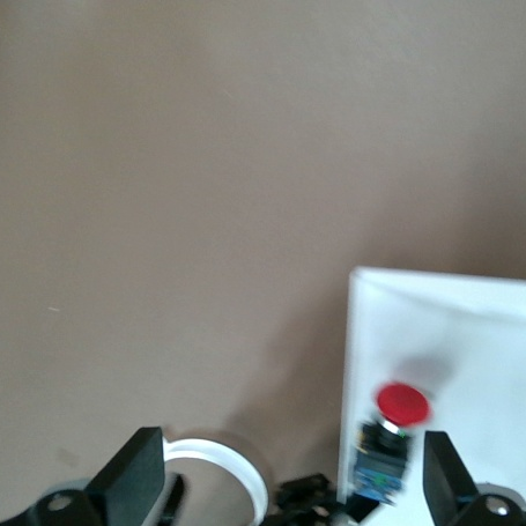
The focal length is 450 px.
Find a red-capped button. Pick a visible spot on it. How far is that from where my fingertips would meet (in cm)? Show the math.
Where the fingertips would meet: pixel (297, 442), depth: about 16.4 cm
Red-capped button: pixel (401, 404), depth: about 29.4 cm
Ahead = object depth - fingertip depth = 29.4 - 16.4 = 13.0 cm
Right of the fingertips: about 6.0 cm
Down from the fingertips: about 2.2 cm
Total distance = sqrt(ahead^2 + right^2 + down^2) = sqrt(13.0^2 + 6.0^2 + 2.2^2) = 14.5 cm
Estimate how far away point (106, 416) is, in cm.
56.1
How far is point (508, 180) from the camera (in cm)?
39.6
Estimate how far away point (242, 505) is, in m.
0.566
